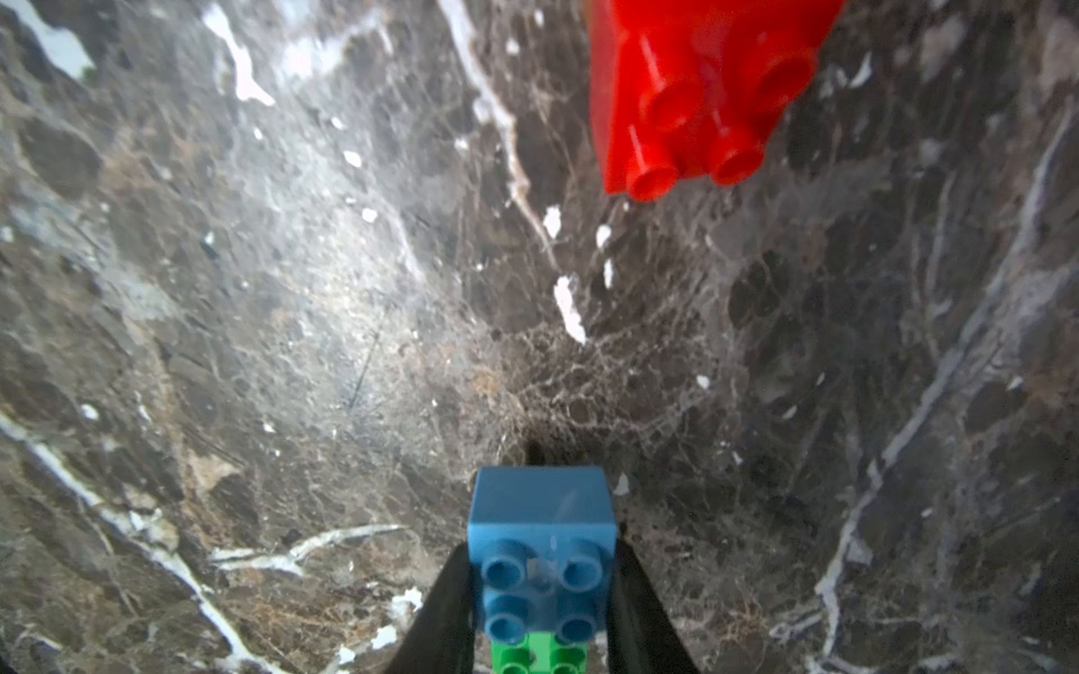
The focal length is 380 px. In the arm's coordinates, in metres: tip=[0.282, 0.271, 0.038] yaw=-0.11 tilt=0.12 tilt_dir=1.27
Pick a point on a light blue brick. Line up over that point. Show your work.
Light blue brick: at (544, 524)
Spot straight below the gripper: (536, 562)
Error right in the image ≈ 0.002 m
Error up in the image ≈ 0.019 m
Image right, in the arm's axes = (cos(yaw), sin(yaw)) = (cos(-0.11), sin(-0.11)) = (0.994, -0.110)
Image up, in the arm's axes = (-sin(yaw), cos(yaw)) = (0.110, 0.994)
Move = error right × image right + error up × image up = 0.002 × (0.994, -0.110) + 0.019 × (0.110, 0.994) = (0.004, 0.019) m
Goal = tip + move = (0.282, 0.271) + (0.004, 0.019) = (0.286, 0.290) m
Distance to move = √(0.004² + 0.019²) = 0.019 m
Lined up to begin with (within 0.02 m)? 0.019 < 0.02, so yes
